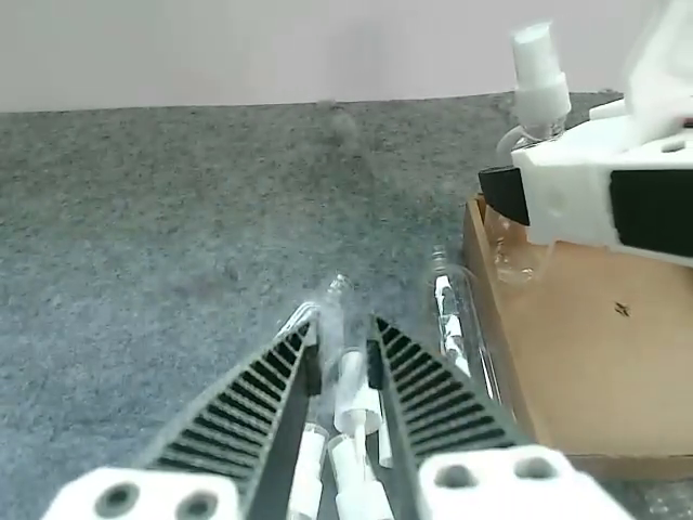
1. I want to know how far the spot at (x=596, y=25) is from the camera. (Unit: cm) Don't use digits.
Thirty-eight centimetres
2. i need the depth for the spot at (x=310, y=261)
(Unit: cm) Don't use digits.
Thirty-two centimetres
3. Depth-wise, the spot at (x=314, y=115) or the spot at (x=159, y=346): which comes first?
The spot at (x=159, y=346)
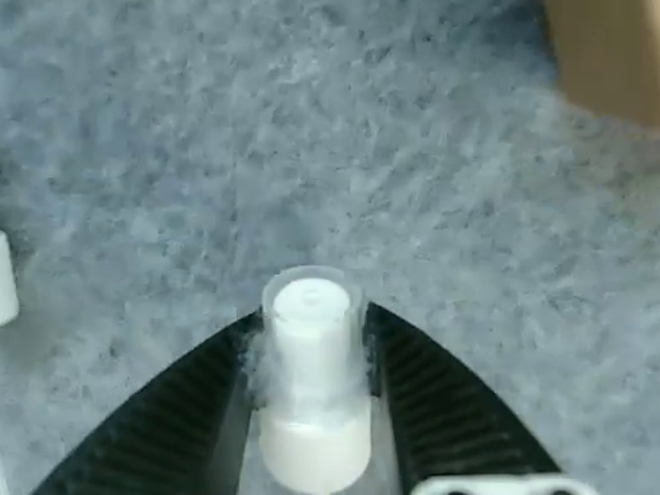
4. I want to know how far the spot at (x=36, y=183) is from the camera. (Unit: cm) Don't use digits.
Twelve centimetres
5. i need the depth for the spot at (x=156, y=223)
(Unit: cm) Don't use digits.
Thirteen centimetres
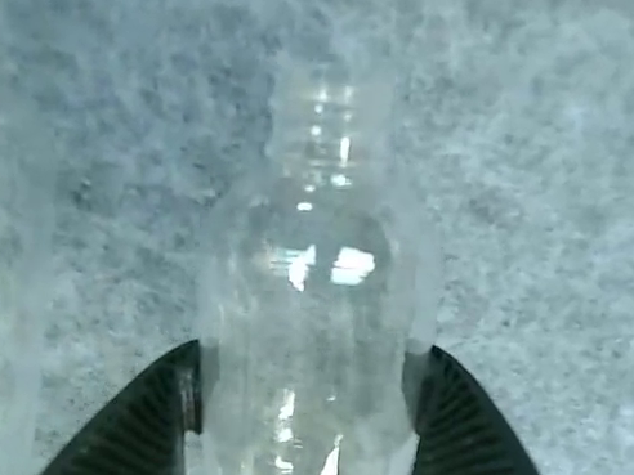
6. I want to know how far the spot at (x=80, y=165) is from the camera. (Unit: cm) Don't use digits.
Eleven centimetres
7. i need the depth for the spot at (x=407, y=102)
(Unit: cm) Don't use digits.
Eleven centimetres
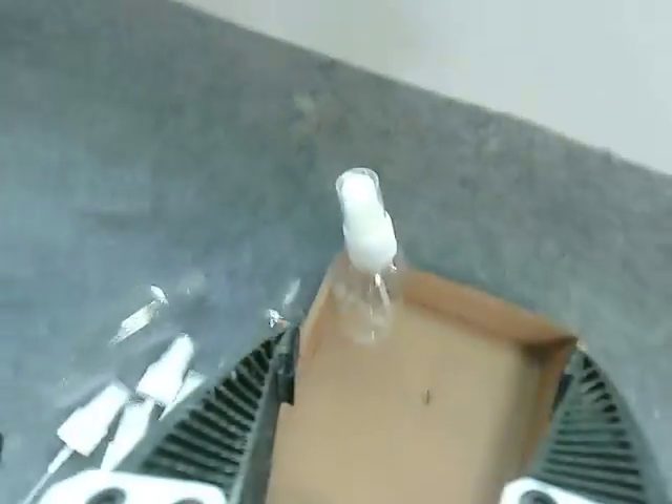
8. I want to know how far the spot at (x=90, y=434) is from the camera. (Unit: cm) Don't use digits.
Twenty-eight centimetres
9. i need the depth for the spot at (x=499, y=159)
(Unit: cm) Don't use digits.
Thirty-six centimetres
